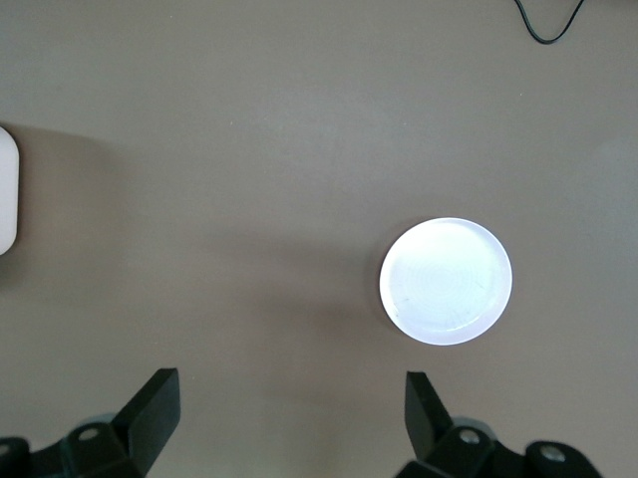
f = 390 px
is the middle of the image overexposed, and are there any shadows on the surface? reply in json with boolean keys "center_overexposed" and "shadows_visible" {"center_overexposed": false, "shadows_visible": true}
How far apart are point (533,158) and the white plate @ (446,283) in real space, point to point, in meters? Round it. 0.21 m
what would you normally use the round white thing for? serving food
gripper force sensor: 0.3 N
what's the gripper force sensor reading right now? the gripper force sensor reads 0.3 N.
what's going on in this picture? a black two-fingered gripper is over a plain greyish surface with a round white plate on it, part of a white object at the left edge and a bit of dark cable at the top.
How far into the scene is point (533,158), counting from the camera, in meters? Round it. 0.53 m
